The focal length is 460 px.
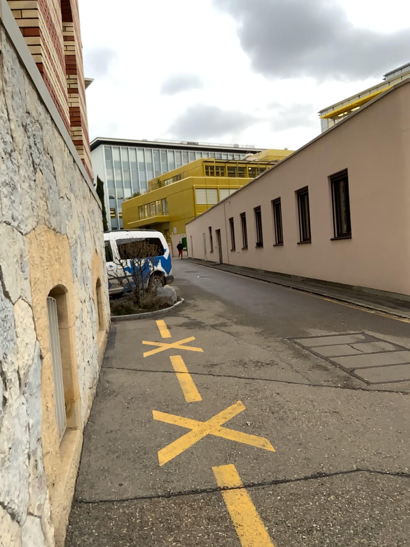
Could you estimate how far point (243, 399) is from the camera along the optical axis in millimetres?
4129

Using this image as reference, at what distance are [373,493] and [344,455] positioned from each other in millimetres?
445

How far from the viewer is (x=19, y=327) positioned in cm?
169

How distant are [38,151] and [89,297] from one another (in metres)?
2.72

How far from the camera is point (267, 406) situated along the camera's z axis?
3.94m

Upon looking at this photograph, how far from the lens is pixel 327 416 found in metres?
3.64

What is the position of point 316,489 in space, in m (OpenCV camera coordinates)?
(0.64, 1.27, 2.61)

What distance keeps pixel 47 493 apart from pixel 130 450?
4.00ft

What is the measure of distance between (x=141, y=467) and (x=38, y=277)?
4.80 feet

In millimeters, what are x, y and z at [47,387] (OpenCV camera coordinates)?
(-740, 562, 2150)

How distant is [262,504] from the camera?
2.49 meters

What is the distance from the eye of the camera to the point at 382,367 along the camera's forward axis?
4.86 meters

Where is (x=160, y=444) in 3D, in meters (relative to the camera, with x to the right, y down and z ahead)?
(-0.31, 1.25, 3.23)

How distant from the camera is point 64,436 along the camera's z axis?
2982 millimetres

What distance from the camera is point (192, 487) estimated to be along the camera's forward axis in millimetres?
2682

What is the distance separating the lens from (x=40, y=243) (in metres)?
2.41
